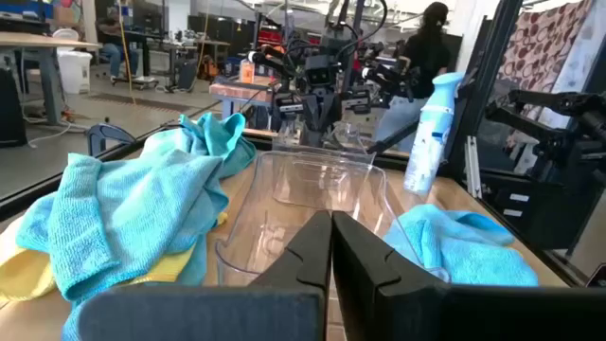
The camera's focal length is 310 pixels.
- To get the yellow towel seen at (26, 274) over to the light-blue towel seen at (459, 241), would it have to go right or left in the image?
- Right.
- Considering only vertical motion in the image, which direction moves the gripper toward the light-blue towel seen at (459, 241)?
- Down.
